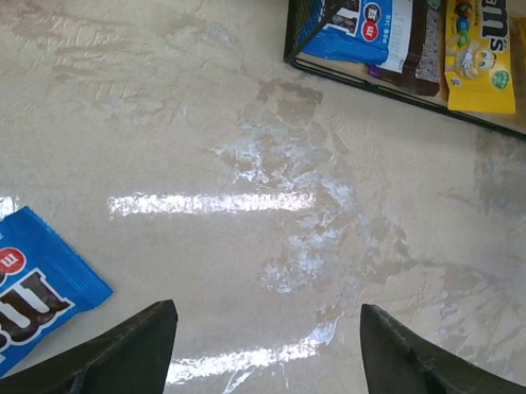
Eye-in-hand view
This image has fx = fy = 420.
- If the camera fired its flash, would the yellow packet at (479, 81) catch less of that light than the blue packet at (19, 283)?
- yes
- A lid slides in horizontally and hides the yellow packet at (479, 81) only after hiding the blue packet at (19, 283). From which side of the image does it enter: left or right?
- left
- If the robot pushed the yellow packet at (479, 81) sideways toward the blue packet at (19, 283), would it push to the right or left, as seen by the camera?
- left
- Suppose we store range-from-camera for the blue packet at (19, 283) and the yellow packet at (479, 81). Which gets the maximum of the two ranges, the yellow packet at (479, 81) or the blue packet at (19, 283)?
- the yellow packet
